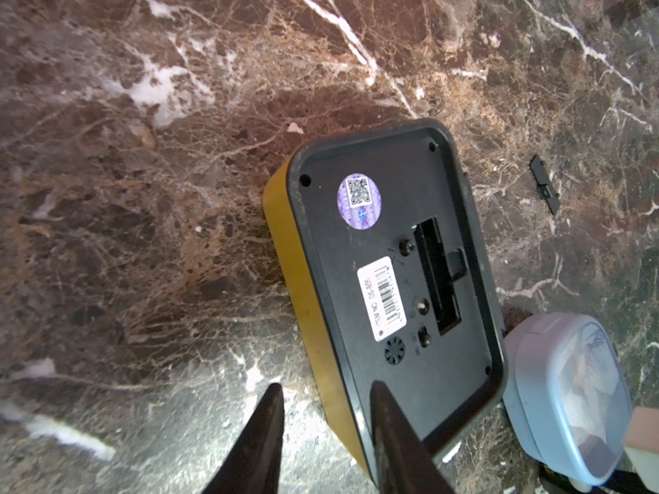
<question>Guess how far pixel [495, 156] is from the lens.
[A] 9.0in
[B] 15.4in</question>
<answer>[A] 9.0in</answer>
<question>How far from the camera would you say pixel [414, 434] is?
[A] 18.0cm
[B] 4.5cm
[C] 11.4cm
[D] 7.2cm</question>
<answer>[D] 7.2cm</answer>
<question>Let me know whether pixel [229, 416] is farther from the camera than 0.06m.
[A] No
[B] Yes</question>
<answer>[B] Yes</answer>
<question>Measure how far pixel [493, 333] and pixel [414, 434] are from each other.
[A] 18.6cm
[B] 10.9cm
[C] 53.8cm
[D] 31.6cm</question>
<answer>[B] 10.9cm</answer>
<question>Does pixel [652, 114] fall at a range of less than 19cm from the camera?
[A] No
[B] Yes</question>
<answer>[A] No</answer>
